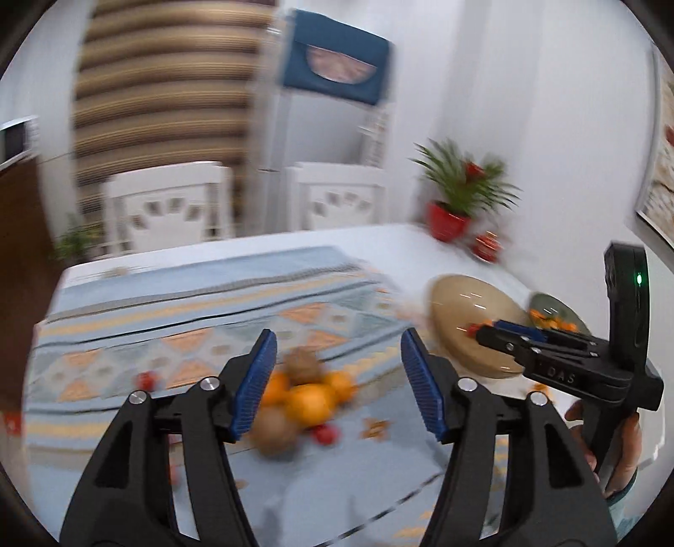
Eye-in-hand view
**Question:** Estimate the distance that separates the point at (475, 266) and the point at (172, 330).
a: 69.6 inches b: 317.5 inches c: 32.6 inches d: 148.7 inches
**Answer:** c

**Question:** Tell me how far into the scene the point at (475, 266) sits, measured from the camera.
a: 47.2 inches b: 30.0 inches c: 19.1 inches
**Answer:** b

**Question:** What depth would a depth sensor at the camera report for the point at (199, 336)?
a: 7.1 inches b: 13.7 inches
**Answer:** b

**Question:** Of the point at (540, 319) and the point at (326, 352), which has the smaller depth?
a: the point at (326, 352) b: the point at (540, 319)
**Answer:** a

